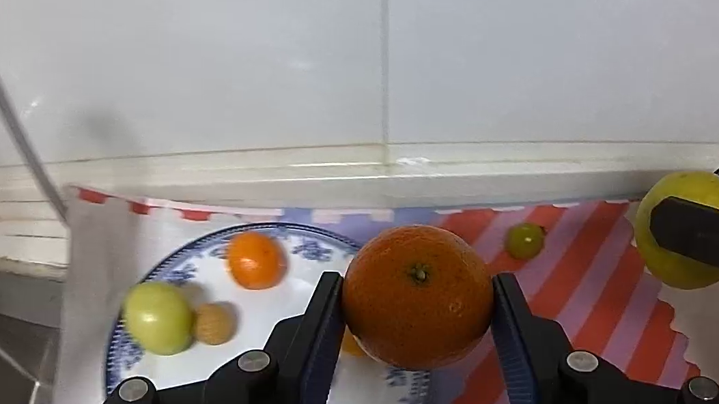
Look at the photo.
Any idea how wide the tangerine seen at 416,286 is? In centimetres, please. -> 3.9 cm
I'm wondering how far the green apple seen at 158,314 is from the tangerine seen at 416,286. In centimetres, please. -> 20.3 cm
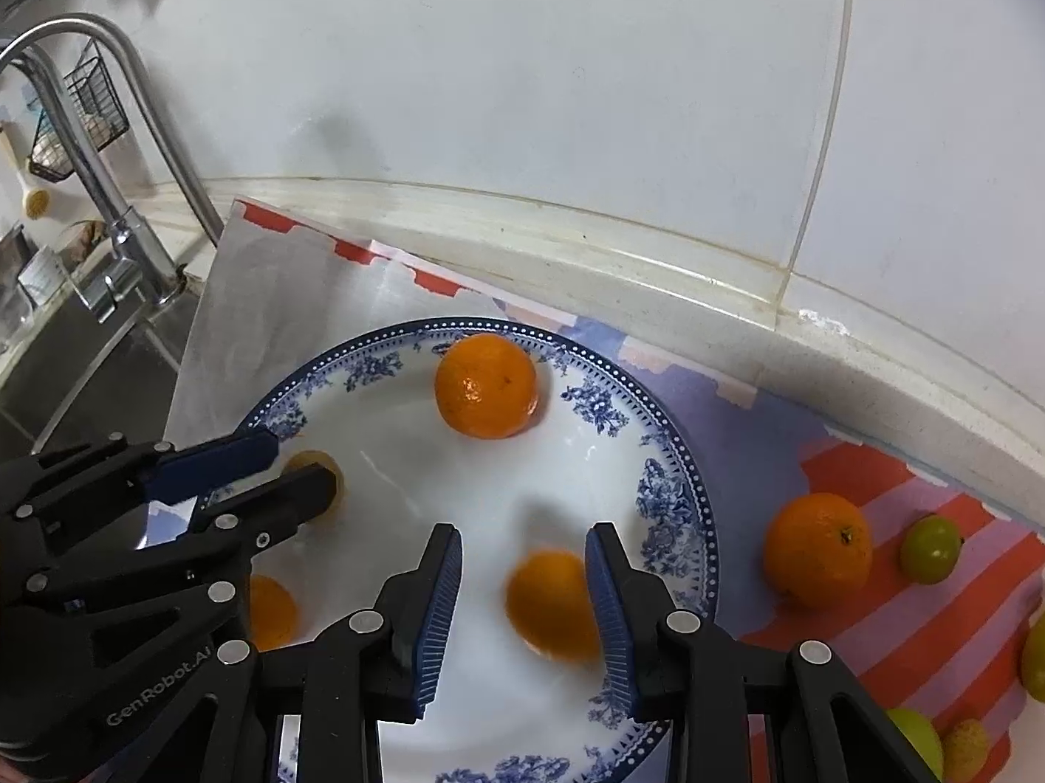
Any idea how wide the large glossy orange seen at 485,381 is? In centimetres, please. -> 3.9 cm
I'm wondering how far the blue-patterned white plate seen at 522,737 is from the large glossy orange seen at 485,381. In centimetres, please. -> 12.6 cm
